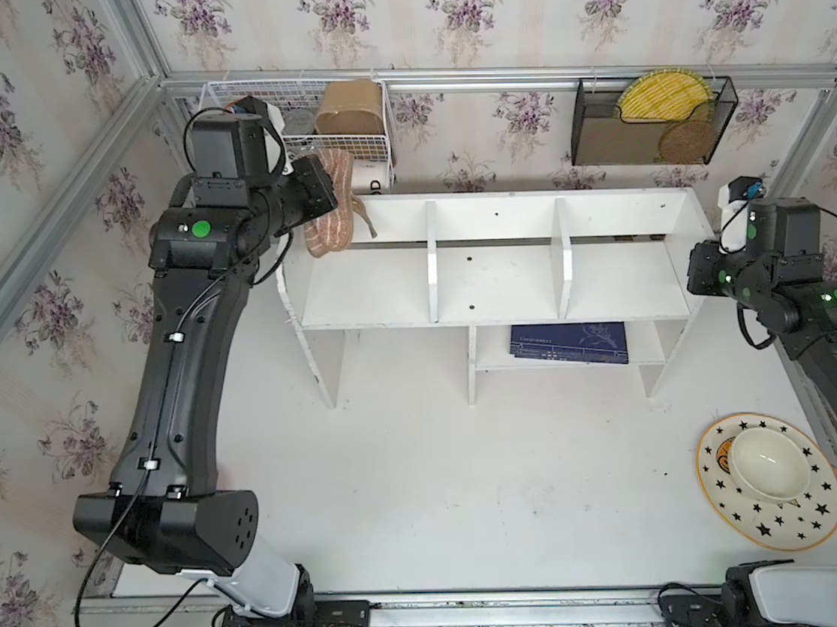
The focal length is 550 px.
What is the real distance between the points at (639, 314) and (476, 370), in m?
0.267
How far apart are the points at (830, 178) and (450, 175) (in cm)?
74.2
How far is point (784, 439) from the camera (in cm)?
86.0
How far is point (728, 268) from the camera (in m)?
0.644
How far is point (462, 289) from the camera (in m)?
0.830
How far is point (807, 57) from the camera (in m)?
0.973
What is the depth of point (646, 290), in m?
0.852
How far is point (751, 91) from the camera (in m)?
1.022
